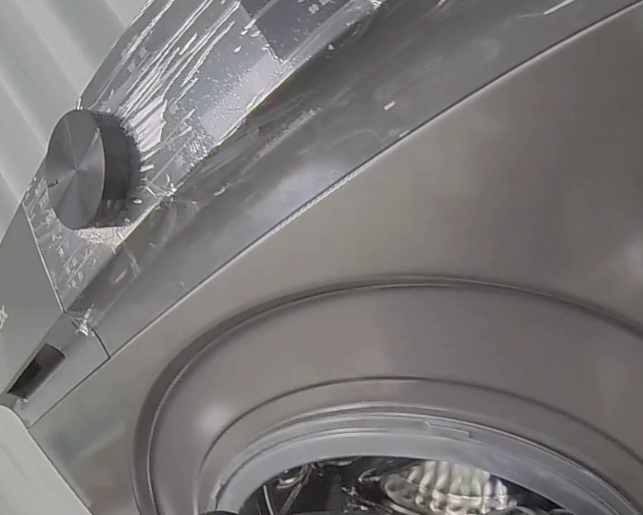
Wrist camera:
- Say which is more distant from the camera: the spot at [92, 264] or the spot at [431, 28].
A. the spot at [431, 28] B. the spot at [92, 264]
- B
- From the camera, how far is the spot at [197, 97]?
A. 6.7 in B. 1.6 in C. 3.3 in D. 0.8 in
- A
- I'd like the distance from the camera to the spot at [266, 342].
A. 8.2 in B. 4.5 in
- A
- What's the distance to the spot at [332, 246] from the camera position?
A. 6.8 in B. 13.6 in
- A
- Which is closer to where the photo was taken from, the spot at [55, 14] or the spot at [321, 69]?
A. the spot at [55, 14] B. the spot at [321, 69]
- B
